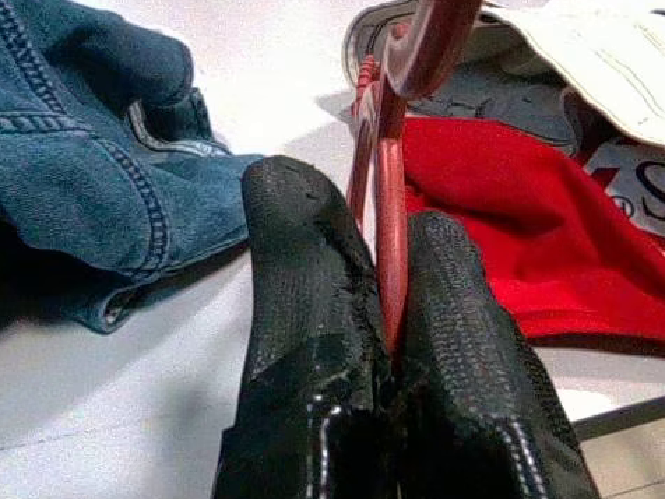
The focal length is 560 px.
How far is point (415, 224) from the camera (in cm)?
8.5
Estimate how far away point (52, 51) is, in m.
0.242
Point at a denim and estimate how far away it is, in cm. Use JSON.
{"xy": [42, 115], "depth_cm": 20.0}
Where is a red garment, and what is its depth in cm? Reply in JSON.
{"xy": [573, 269], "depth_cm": 27.2}
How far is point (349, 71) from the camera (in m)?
0.412
